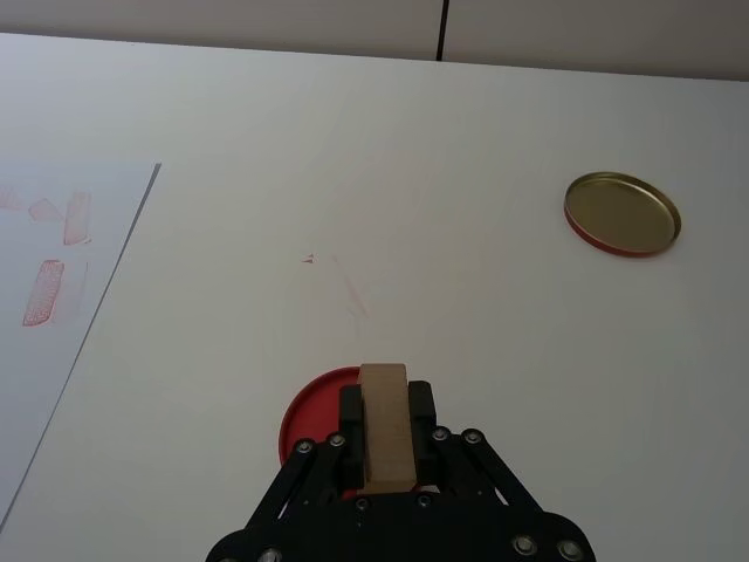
1. Width across the gold lid, please. [inches] Roughly is fine.
3 in
2. How far back from the lens is the gold lid? [inches] Roughly is fine.
11 in
3. What's the camera's distance to the stamp? [inches] Roughly is fine.
6 in
